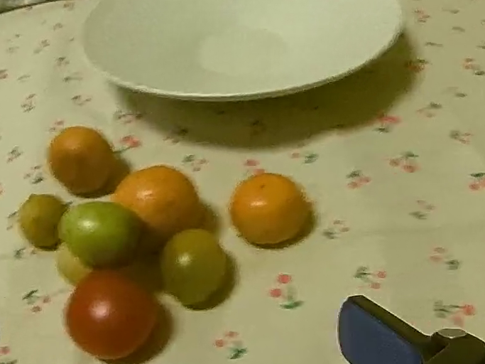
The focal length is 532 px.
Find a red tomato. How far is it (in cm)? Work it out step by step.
Location: (111, 313)
Edges: (70, 295), (155, 337)
Apparent size = √((155 − 70)² + (337 − 295)²) = 95 px
Real size ≈ 3.8 cm
Distance from the camera = focal length × real size ÷ apparent size = 532 × 3.8 ÷ 95 = 21.3 cm
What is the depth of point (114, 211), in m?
0.218
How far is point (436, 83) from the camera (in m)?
0.305
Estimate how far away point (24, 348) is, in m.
0.221
